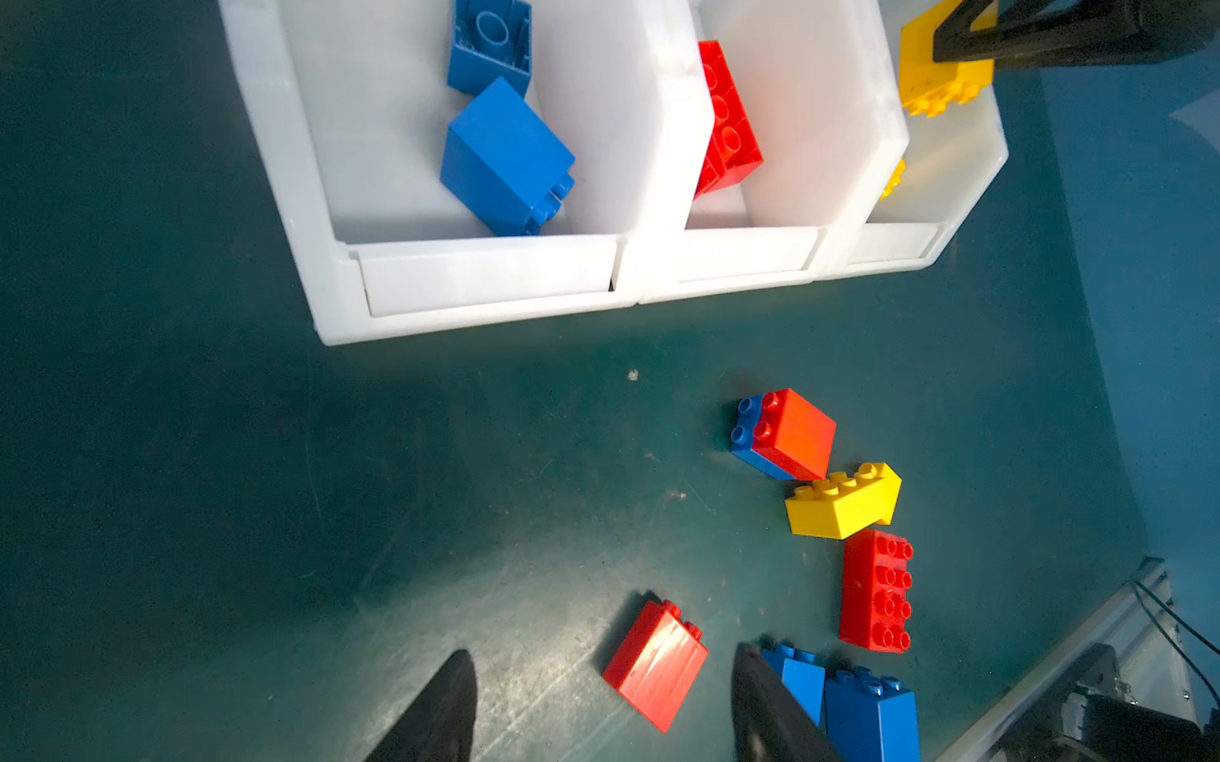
Question: Seen from behind a backlit sign showing this photo, does the blue brick near (870, 705) appear to the left or right of the blue lego near (506, 165)?
[A] right [B] left
Answer: B

Question: Leave the leftmost of the two items and take the other. Which one gets taken, the red lego near (654, 668) or the blue brick near (870, 705)?
[A] the red lego [B] the blue brick
Answer: B

